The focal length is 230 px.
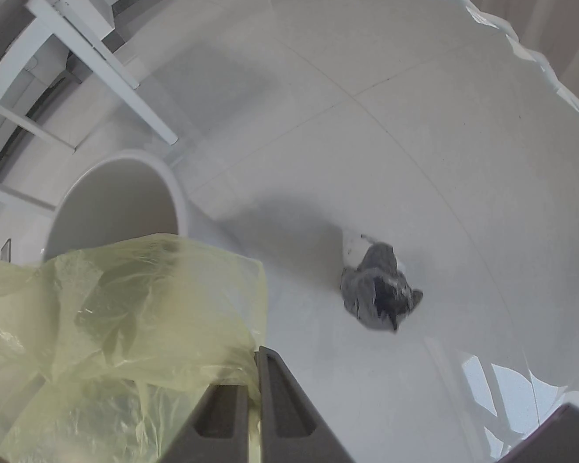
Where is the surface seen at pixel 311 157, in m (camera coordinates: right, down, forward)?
(0.044, -0.139, 0.424)

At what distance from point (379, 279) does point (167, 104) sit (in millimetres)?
670

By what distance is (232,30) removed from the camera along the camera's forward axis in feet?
1.896

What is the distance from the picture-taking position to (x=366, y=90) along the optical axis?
17.50 inches

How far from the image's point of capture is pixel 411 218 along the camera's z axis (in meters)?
0.374

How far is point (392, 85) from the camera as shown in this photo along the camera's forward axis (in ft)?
1.441

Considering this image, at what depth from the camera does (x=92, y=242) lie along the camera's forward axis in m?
0.240

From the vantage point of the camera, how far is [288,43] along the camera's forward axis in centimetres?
51.8

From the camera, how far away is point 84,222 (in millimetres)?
220

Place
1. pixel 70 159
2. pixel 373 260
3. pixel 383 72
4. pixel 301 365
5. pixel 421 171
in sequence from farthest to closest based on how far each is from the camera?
pixel 70 159 → pixel 383 72 → pixel 421 171 → pixel 301 365 → pixel 373 260

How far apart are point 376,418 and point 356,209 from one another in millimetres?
351

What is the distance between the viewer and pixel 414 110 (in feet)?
1.375

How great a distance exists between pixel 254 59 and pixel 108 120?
534mm

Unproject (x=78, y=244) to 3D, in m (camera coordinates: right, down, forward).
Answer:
(-0.275, 0.017, 0.220)

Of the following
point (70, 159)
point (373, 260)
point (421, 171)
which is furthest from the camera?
point (70, 159)

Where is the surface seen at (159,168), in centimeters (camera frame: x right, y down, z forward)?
(-11.5, -5.8, 17.8)

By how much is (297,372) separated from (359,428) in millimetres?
146

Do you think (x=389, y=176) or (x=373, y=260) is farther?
(x=389, y=176)

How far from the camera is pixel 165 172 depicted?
177 mm

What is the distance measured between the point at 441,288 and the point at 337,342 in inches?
7.53

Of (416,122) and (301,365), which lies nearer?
(301,365)

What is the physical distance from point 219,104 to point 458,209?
0.557m

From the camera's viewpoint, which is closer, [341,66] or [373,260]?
[373,260]
